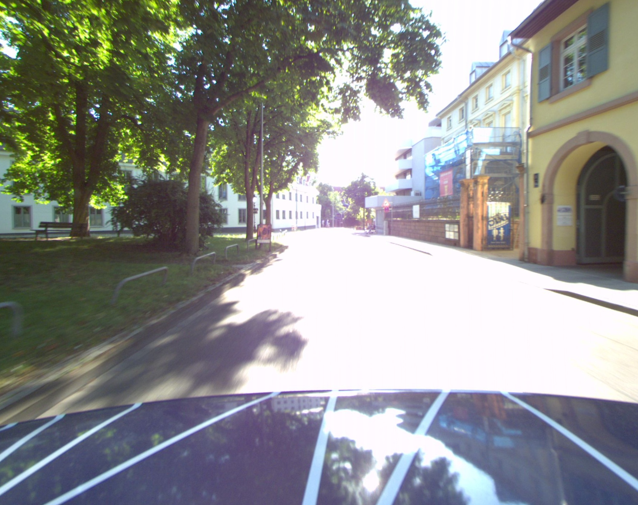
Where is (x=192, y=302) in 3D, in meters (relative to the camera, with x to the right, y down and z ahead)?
(-2.47, 0.94, 6.74)

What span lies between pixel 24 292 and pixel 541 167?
13841mm

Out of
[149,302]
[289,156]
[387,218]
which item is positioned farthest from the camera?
[387,218]

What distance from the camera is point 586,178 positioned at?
9835 mm

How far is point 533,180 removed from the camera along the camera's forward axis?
10.7 metres

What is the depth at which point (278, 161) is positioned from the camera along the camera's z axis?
2633 centimetres

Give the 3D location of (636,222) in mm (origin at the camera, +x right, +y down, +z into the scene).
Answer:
(7460, -704, 7268)

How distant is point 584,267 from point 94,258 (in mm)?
15620

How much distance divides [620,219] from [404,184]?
36.1m

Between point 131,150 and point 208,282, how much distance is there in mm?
18804

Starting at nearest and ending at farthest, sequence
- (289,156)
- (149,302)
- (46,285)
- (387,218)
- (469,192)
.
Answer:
(149,302)
(46,285)
(469,192)
(289,156)
(387,218)

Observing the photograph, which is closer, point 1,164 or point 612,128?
point 612,128

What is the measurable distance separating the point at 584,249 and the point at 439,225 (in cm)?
969

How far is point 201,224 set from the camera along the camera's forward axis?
1355cm

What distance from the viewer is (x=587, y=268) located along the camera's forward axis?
33.8ft

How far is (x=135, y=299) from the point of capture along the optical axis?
21.7ft

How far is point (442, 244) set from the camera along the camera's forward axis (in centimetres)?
1919

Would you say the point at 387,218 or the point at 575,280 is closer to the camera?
the point at 575,280

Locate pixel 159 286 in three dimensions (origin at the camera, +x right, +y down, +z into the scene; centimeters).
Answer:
(-351, 71, 761)

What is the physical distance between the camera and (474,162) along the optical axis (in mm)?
19686

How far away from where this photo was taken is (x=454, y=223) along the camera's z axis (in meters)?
17.2

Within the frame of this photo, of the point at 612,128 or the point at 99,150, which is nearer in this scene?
the point at 612,128

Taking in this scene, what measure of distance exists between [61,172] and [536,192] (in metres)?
23.5
